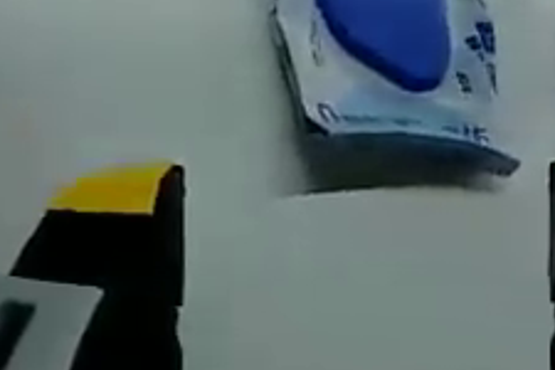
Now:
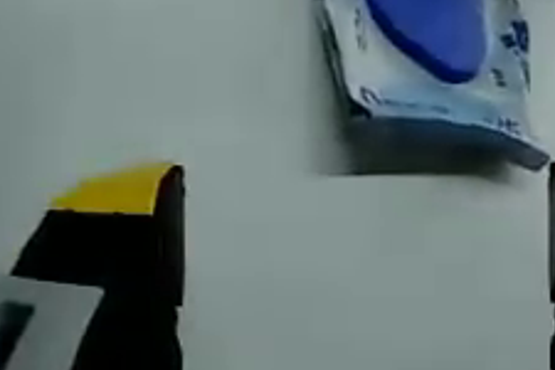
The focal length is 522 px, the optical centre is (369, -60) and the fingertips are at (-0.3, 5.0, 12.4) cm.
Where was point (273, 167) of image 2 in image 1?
[238, 188]
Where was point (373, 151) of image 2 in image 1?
[333, 168]
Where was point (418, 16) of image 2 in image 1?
[377, 24]
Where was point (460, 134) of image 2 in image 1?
[423, 146]
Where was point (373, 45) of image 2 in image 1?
[330, 59]
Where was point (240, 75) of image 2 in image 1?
[196, 97]
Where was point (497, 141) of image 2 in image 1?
[463, 151]
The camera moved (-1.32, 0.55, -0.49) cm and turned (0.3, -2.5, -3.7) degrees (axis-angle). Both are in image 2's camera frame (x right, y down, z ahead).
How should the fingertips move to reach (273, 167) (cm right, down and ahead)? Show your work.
Match in image 1: (238, 188)
Lens distortion: too large to triangulate
Estimated depth ≈ 19.2 cm
Right of the camera ≈ -3.8 cm
Down from the camera ≈ 9.1 cm
From the fingertips = (right, down, depth) − fingertips = (-3.8, 9.1, 19.2) − (-0.3, 5.0, 12.4) = (-3.5, 4.1, 6.8) cm
Between the fingers? no
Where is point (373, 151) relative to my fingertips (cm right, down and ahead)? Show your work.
Match in image 1: (333, 168)
Lens distortion: too large to triangulate
Estimated depth ≈ 21.5 cm
Right of the camera ≈ 0.2 cm
Down from the camera ≈ 9.3 cm
From the fingertips = (right, down, depth) − fingertips = (0.2, 9.3, 21.5) − (-0.3, 5.0, 12.4) = (0.5, 4.3, 9.1) cm
Between the fingers? no
